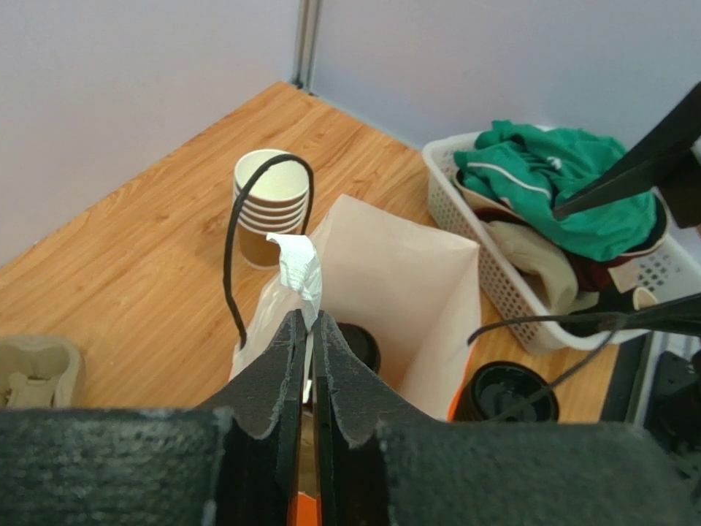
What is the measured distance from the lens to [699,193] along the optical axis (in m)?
0.332

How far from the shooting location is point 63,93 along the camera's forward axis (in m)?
0.512

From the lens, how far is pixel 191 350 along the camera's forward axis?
0.542 m

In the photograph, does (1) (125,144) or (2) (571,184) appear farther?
(1) (125,144)

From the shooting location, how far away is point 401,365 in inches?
19.58

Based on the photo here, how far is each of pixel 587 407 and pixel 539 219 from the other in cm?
24.4

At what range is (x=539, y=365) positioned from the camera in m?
0.624

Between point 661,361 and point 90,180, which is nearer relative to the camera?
point 90,180

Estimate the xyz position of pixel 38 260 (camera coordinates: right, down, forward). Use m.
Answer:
(-0.399, -0.004, 0.571)

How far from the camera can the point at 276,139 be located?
2.630ft

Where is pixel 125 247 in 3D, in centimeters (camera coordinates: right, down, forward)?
(-30.0, -2.1, 60.9)

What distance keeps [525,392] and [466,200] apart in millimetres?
254

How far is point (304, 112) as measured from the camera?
0.862 metres

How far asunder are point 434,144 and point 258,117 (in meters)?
0.326

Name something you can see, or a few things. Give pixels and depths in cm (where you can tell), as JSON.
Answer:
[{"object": "white stick", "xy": [299, 269]}, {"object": "bag", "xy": [408, 286], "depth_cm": 41.0}, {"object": "dark round lid", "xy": [353, 342]}]

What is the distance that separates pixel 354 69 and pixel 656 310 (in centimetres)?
71.9

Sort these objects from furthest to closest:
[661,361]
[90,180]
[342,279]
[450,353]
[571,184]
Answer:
1. [661,361]
2. [90,180]
3. [571,184]
4. [342,279]
5. [450,353]

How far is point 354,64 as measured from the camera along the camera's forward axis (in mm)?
883
